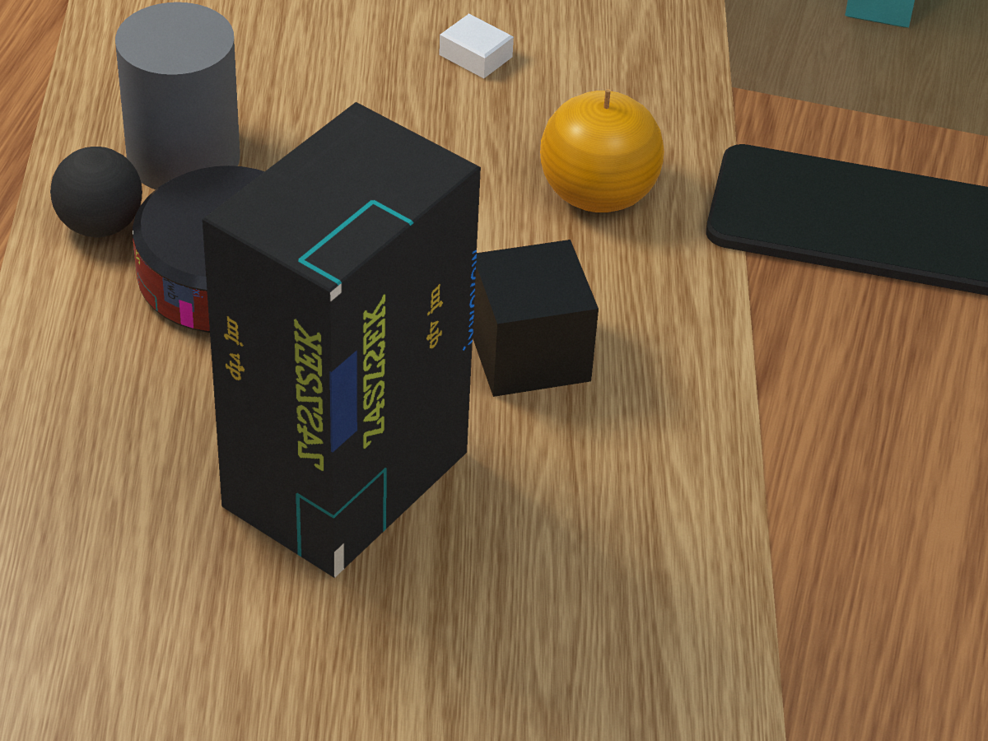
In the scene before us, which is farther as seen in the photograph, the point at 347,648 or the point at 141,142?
the point at 141,142

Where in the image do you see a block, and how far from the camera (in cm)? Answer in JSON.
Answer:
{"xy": [533, 318], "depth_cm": 99.2}

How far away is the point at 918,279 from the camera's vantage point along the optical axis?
1.082 meters

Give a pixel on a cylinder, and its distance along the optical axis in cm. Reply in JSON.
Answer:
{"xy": [178, 90], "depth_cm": 106.4}

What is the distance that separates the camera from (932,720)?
35.75 inches

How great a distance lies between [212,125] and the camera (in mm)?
1087

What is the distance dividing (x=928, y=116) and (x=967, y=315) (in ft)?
4.325

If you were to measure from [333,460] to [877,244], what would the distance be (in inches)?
13.06

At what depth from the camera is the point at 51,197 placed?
1.068 m

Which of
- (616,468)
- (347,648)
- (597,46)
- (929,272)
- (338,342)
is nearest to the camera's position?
(338,342)

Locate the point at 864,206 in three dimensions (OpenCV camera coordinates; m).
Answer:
(0.181, -0.080, 1.110)

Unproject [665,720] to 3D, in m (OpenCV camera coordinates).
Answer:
(0.068, 0.139, 0.902)

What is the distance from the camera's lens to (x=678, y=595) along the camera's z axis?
3.104ft

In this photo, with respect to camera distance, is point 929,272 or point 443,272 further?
point 929,272

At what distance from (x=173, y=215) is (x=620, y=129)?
8.40 inches

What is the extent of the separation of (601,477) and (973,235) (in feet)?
0.793

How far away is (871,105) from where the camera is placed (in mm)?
2358

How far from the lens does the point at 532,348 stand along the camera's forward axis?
3.299 feet

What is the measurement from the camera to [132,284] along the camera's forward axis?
1063mm
